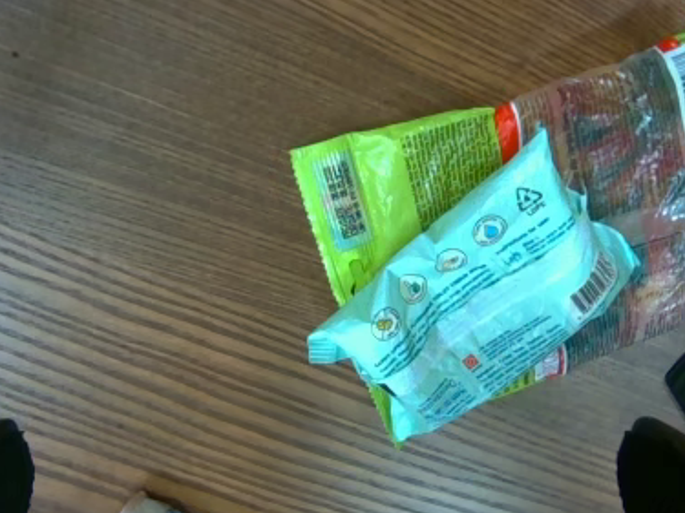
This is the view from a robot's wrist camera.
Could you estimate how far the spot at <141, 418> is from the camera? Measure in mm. approx. 259 millimeters
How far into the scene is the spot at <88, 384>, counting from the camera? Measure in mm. approx. 250 millimeters
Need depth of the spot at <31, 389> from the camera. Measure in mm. approx. 245 millimeters
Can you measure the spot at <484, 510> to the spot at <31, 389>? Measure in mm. approx. 227 millimeters
